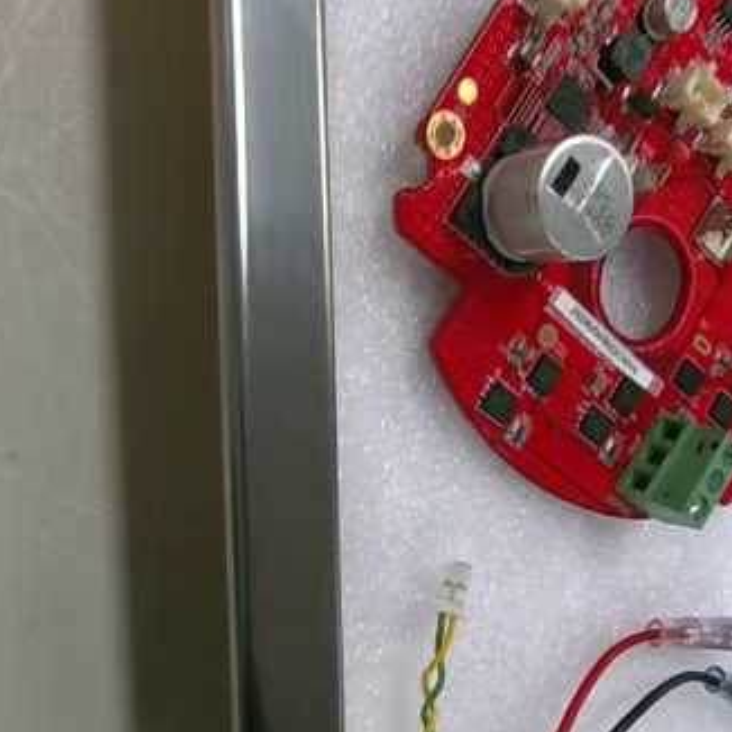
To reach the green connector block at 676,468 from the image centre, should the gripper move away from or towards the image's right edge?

Towards.

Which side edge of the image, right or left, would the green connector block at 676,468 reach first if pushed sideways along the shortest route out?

Right.

